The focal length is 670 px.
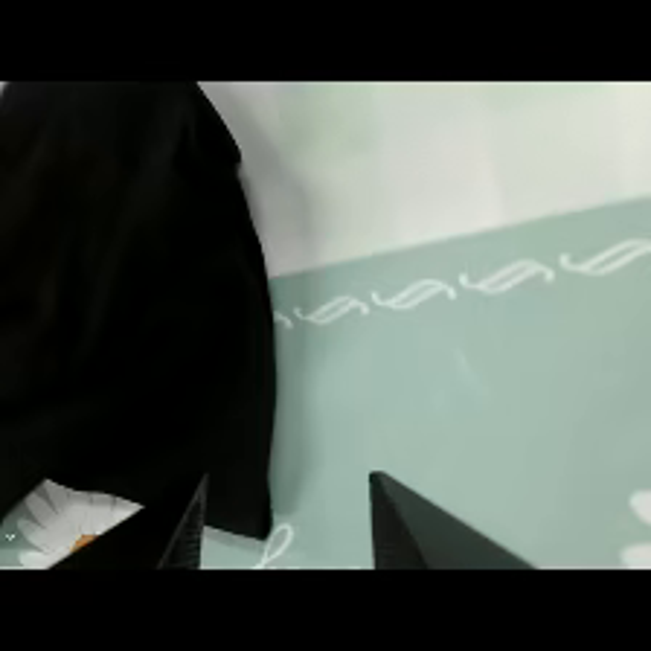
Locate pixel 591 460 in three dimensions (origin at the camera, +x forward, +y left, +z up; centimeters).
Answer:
(23.9, -11.1, -3.6)

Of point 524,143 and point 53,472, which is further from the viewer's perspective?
point 53,472

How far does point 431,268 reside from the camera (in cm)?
25.5

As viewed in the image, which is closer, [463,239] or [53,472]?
[463,239]

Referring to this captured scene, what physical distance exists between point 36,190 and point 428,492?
236mm

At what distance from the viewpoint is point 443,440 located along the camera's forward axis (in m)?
0.26

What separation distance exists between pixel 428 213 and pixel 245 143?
8.4 centimetres

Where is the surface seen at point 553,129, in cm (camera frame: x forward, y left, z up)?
(23.0, -9.3, 8.0)

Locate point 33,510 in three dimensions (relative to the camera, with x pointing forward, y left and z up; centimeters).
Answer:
(37.8, 14.1, -8.4)

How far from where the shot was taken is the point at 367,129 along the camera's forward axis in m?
0.26

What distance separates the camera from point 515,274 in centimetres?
24.2

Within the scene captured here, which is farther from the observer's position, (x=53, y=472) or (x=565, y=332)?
(x=53, y=472)

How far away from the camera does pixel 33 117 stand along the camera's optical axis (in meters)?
0.32

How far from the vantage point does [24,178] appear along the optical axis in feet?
1.09

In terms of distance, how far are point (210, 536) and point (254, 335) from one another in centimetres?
10.6

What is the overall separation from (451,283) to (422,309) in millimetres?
15

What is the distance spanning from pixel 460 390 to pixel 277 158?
12.0cm

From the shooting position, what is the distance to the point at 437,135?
247 millimetres

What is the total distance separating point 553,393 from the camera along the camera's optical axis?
24.2 cm

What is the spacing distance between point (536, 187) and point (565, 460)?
0.10 m

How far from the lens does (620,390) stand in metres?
0.23
